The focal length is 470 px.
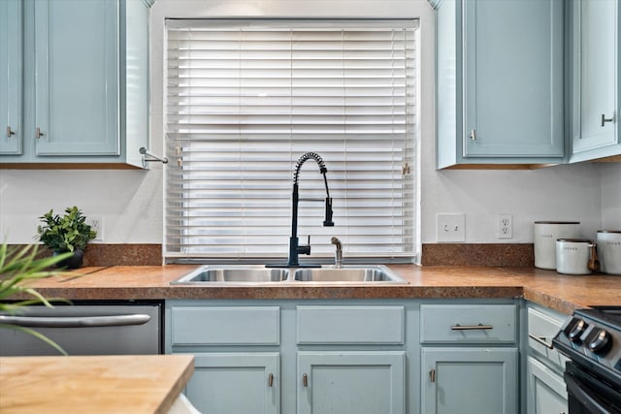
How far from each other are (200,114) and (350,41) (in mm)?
880

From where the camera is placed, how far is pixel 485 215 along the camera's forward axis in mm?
2436

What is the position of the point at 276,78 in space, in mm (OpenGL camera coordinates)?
(-181, 677, -2455)

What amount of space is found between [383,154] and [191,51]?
3.76 feet

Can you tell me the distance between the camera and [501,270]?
2211 millimetres

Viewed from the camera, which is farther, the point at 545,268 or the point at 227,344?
the point at 545,268

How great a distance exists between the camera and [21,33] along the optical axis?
206cm

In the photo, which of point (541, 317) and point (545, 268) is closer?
point (541, 317)

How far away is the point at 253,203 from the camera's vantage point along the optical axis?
2463mm

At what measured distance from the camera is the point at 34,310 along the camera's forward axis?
1749 millimetres

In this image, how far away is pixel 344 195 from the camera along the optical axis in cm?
247

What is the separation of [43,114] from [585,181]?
2.64m

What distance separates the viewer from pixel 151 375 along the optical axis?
87 cm

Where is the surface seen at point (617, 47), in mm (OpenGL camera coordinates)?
(1156, 599, -1763)

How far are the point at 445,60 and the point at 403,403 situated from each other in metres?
1.56

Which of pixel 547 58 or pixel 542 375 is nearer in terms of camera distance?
pixel 542 375

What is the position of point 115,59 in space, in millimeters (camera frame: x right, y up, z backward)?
(-859, 651, -2066)

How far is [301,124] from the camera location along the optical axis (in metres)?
2.46

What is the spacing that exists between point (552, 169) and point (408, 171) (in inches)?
29.2

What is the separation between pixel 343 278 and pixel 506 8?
1.46 meters

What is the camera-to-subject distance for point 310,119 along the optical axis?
8.09 ft
